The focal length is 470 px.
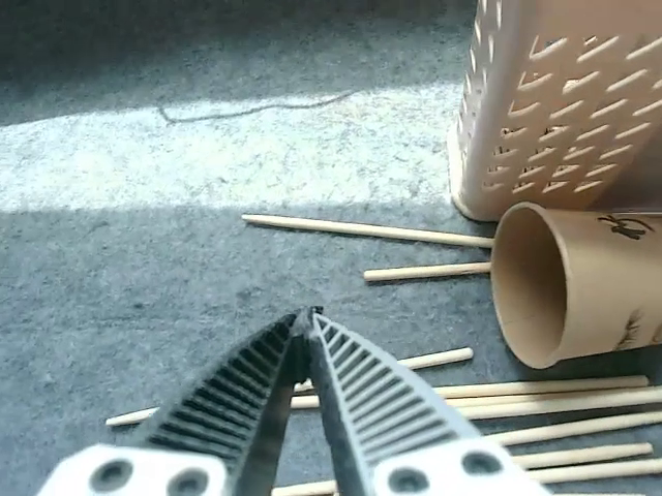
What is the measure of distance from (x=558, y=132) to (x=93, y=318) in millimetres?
261

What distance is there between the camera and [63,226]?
0.30 meters

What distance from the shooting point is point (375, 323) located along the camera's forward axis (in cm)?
25.0

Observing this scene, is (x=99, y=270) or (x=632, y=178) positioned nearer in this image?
(x=632, y=178)

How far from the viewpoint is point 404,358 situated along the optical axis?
0.24 m

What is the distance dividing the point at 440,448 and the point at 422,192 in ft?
0.71

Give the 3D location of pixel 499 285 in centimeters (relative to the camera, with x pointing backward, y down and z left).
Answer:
(-24.4, 2.0, -8.8)

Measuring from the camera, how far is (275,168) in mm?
300

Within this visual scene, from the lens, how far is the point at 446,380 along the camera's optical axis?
23.3 cm

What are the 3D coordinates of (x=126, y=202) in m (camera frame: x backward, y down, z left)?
(-0.304, -0.029, 0.132)

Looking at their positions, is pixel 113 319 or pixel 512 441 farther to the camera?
pixel 113 319

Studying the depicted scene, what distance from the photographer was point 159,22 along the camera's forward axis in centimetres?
36.9

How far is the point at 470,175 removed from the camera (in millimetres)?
242

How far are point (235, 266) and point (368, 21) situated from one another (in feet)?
0.68

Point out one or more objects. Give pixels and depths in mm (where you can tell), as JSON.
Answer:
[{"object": "thin cable", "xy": [247, 112]}, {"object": "basket", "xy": [565, 102], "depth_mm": 177}]

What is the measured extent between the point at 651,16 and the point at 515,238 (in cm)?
11.7

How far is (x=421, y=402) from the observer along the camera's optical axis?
91mm

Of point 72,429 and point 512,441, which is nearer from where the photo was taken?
point 512,441
